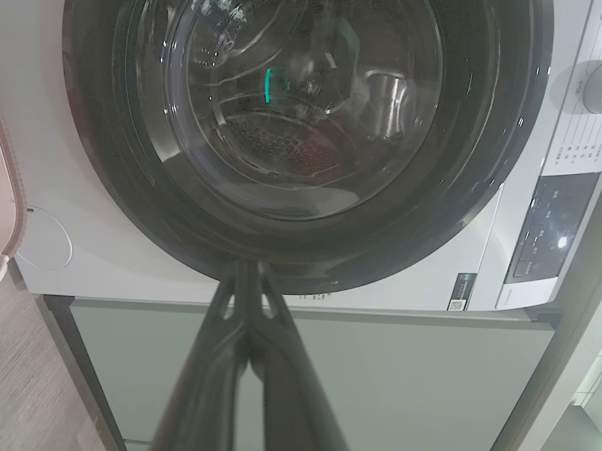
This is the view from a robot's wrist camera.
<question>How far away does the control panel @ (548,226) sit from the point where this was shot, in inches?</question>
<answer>20.2 in</answer>
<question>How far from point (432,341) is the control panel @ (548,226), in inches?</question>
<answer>9.4 in</answer>
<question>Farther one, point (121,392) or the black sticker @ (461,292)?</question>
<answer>point (121,392)</answer>
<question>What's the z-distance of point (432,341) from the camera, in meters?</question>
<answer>0.607 m</answer>
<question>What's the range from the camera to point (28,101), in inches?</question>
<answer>17.1 in</answer>
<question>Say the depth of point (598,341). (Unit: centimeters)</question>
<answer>57.1 cm</answer>
